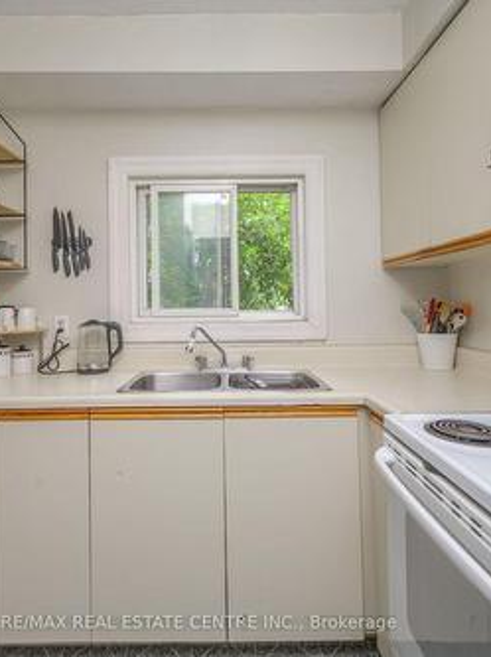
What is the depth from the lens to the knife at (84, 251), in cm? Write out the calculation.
Opposite edges: (82, 227), (84, 271)
Physical span parallel to the image plane ≈ 21.5 cm
Span in the image = √((84 − 82)² + (271 − 227)²) = 44 px
Focal length ≈ 420 px
Distance from the camera = focal length × physical span ÷ span in the image = 420 × 21.5 ÷ 44 = 205.2 cm
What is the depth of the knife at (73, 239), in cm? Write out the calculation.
Opposite edges: (69, 210), (75, 275)
Physical span parallel to the image plane ≈ 31.5 cm
Span in the image = √((75 − 69)² + (275 − 210)²) = 65 px
Distance from the camera = focal length × physical span ÷ span in the image = 420 × 31.5 ÷ 65 = 203.5 cm
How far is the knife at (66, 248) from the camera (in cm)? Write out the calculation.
Opposite edges: (64, 211), (67, 276)
Physical span parallel to the image plane ≈ 31.5 cm
Span in the image = √((67 − 64)² + (276 − 211)²) = 65 px
Distance from the camera = focal length × physical span ÷ span in the image = 420 × 31.5 ÷ 65 = 203.5 cm
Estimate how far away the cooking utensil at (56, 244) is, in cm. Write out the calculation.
Opposite edges: (56, 207), (56, 273)
Physical span parallel to the image plane ≈ 31.2 cm
Span in the image = 273 − 207 = 66 px
Distance from the camera = focal length × physical span ÷ span in the image = 420 × 31.2 ÷ 66 = 198.5 cm
